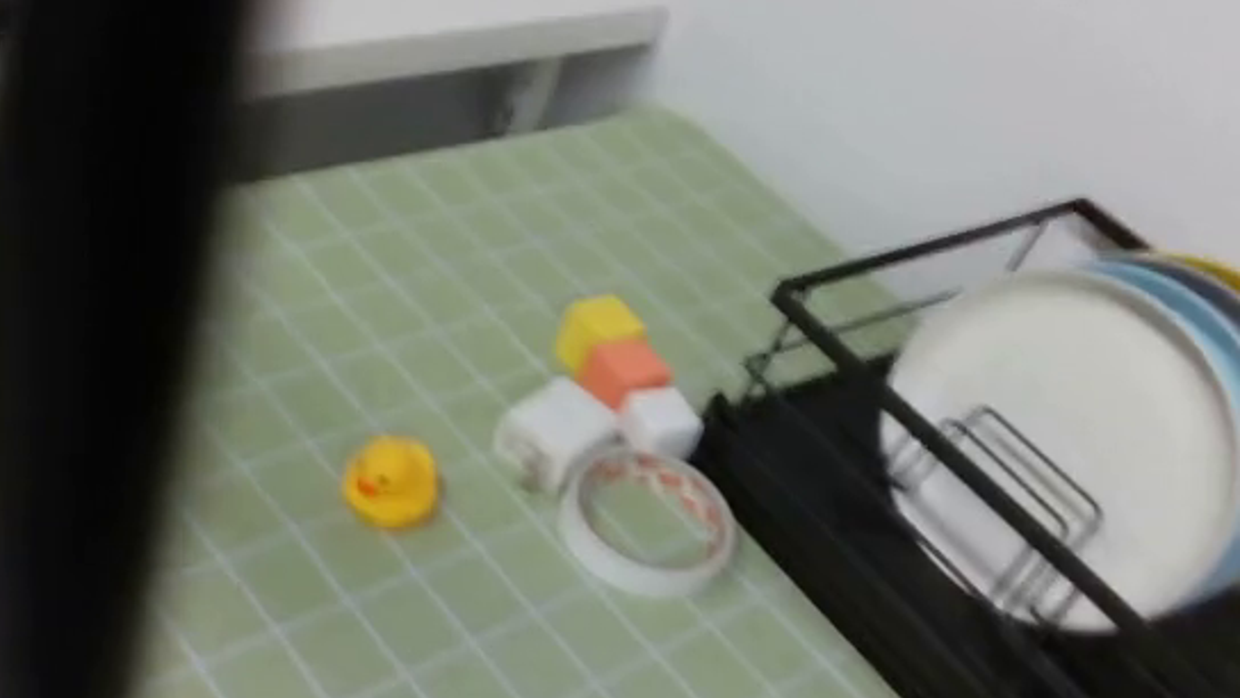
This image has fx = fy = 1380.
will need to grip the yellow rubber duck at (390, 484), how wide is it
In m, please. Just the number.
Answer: 0.044
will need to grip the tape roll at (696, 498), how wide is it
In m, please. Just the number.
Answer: 0.089
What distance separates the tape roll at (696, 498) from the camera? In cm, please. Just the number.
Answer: 72.5
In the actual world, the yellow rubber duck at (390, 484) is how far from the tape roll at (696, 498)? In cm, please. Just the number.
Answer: 16.6
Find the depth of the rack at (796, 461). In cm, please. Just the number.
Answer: 73.1
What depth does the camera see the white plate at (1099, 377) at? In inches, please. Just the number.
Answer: 27.6
